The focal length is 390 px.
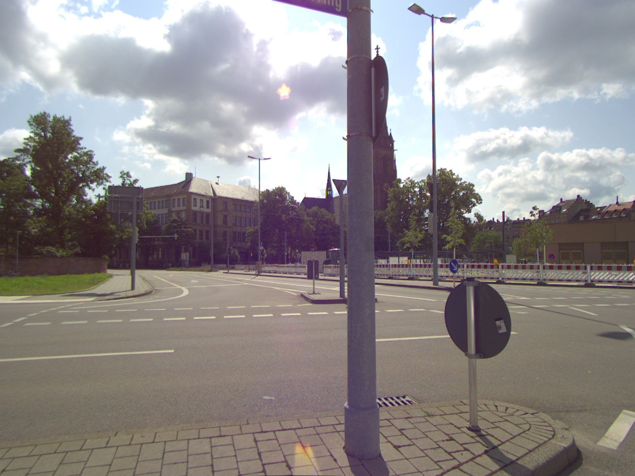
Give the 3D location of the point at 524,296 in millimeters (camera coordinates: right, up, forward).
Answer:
(6715, -1819, 13013)

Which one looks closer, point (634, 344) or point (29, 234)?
point (634, 344)

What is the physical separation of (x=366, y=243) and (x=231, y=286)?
18.1m

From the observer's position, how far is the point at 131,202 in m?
19.7

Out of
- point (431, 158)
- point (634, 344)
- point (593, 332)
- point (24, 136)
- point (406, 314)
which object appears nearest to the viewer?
point (634, 344)

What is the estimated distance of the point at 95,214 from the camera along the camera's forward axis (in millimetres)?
54187

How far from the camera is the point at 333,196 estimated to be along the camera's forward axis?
13.0 meters

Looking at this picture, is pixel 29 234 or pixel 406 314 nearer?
pixel 406 314

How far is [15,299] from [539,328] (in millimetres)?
15022

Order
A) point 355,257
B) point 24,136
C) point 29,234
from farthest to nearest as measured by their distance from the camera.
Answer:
point 29,234, point 24,136, point 355,257

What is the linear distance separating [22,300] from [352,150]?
14.1 m

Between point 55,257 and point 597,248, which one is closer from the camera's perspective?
point 597,248

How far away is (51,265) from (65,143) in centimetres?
2089

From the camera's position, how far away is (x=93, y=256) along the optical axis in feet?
173

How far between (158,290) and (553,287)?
58.4 ft

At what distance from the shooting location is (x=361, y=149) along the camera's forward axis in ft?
9.12

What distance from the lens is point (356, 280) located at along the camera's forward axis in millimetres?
2707

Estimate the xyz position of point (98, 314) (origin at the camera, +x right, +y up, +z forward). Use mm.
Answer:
(-5218, -1745, 9065)

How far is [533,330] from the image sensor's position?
292 inches

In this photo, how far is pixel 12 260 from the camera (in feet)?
130

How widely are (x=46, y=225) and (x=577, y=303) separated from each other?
216ft

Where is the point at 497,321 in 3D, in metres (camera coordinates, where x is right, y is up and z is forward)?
(3.73, -1.67, 8.29)

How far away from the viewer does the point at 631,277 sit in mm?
20812
